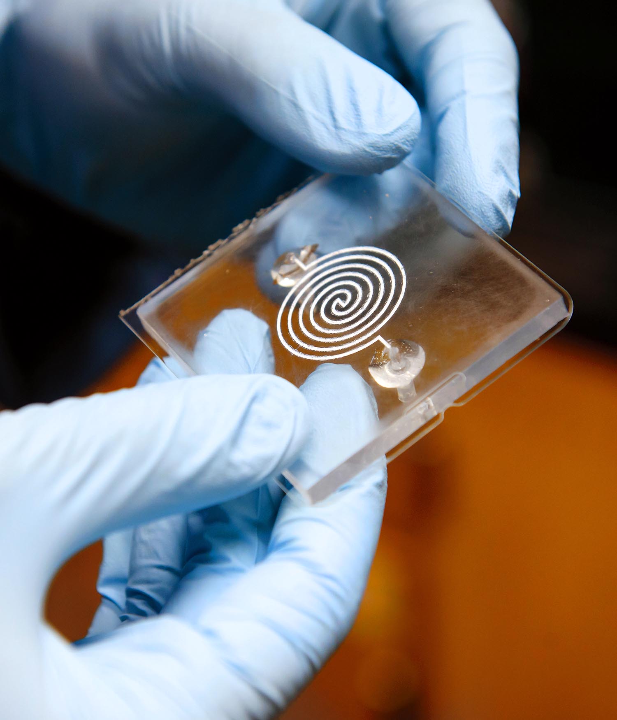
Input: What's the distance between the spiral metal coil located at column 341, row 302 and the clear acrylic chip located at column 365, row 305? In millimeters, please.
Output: 5 mm
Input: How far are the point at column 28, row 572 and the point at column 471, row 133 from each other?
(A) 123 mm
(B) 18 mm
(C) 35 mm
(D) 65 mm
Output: (A)
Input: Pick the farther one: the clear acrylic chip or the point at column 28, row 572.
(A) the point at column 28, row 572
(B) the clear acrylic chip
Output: (B)
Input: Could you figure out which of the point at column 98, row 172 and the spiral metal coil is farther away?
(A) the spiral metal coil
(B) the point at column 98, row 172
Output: (B)
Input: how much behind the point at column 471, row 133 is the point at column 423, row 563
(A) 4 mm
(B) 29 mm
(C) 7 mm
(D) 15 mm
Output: (B)
